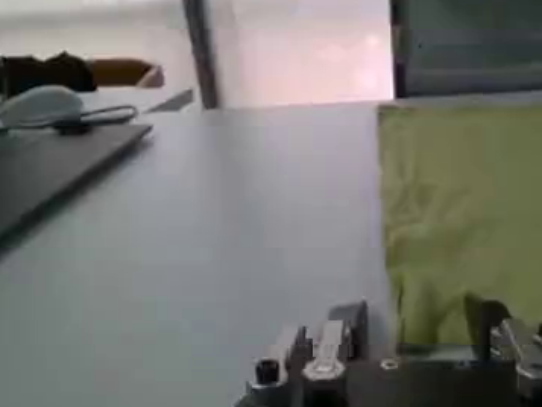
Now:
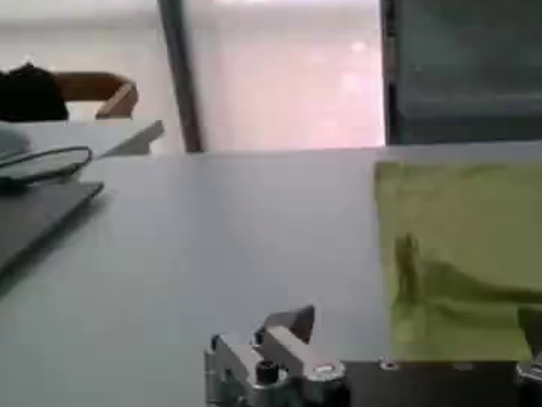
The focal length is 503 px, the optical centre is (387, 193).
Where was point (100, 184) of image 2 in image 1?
[149, 126]
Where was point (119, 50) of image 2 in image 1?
[145, 39]
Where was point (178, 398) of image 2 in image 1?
[227, 235]
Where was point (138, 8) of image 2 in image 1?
out of view
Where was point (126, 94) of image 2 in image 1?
[153, 78]
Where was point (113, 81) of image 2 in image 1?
[140, 66]
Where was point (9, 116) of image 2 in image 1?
hidden
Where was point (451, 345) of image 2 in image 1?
[424, 205]
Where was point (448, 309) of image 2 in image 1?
[425, 187]
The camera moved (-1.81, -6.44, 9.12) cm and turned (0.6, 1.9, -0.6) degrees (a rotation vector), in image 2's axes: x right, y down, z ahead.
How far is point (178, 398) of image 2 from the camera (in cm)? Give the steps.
Same point in image 1: (227, 235)
Lens distortion: small
Corrected for the turn = (227, 235) rotated by (-0.6, -1.9, 0.6) degrees = (208, 239)
Parallax in y = 239 - 398 = -159 px
Pixels from centre = 239 - 193 = 46 px
Depth = (focal length × move down - pixels from centre × move ahead) / parallax = (503 × (-6.44) - 46 × 9.12) / (-159) = (-3239.32 - 419.52) / (-159) = -3658.84 / (-159) = 23.0 cm
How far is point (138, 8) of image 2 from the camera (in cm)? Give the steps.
Same point in image 1: out of view, so can't triangulate
Estimated depth ≈ 162.6 cm
